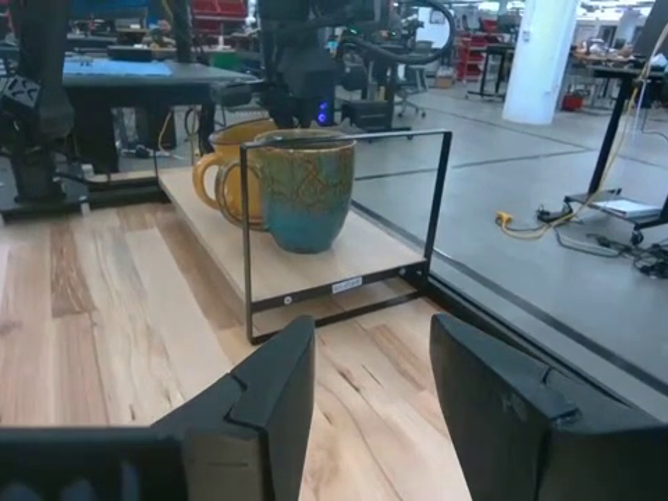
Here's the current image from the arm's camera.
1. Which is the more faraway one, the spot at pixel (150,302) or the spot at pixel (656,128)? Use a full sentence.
Of the spot at pixel (150,302) and the spot at pixel (656,128), the one with the larger depth is the spot at pixel (656,128).
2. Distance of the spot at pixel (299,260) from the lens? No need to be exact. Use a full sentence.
The distance between the lens and the spot at pixel (299,260) is 47 cm.
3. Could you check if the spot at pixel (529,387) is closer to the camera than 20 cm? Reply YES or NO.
YES
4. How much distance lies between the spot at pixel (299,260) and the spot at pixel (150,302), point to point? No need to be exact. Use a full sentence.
In the real scene, the spot at pixel (299,260) and the spot at pixel (150,302) are separated by 16 cm, point to point.
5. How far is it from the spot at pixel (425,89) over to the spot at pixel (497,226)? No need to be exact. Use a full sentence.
The Euclidean distance from the spot at pixel (425,89) to the spot at pixel (497,226) measures 391 cm.
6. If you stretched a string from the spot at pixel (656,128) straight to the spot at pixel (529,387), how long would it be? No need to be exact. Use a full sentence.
From the spot at pixel (656,128) to the spot at pixel (529,387) it is 635 cm.
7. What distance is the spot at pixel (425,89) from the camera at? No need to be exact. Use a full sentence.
The camera sees the spot at pixel (425,89) at a depth of 638 cm.
